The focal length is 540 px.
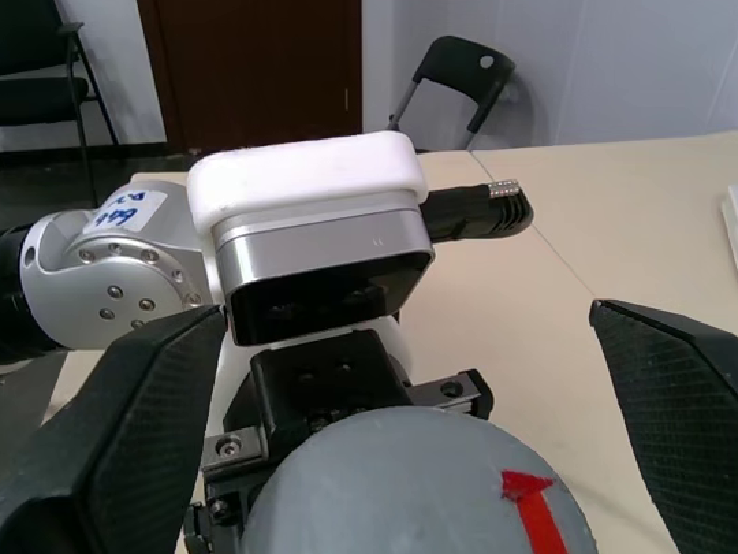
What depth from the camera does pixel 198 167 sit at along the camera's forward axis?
0.340ft

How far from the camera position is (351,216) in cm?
10.3

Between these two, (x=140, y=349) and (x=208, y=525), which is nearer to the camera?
(x=140, y=349)

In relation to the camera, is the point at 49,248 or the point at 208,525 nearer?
the point at 208,525

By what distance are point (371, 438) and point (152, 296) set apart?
0.445 feet

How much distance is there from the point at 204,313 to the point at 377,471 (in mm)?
39

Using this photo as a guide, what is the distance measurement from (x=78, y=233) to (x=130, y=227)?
0.115 feet

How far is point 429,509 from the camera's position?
68mm

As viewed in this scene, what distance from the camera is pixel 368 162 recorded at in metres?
0.106

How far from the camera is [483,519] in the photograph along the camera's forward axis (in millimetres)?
69

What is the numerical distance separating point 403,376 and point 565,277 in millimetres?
356

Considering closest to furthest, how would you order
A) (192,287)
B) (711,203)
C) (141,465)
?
(141,465) < (192,287) < (711,203)

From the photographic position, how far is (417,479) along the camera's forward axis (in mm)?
72

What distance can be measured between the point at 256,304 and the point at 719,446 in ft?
0.249

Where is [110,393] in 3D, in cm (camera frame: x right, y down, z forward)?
(-3.1, 1.4, 6.5)

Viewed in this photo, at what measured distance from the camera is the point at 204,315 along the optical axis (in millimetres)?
90

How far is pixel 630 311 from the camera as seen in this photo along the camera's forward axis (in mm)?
90

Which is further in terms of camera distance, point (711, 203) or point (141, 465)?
point (711, 203)

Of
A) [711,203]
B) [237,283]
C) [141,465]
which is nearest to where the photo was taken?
[141,465]

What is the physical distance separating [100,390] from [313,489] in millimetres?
30

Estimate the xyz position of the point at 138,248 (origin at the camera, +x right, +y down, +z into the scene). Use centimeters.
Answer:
(-7.7, -1.0, 18.2)

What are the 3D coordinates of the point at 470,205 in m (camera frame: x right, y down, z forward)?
(0.027, -0.019, 0.141)

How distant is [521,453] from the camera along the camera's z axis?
81mm
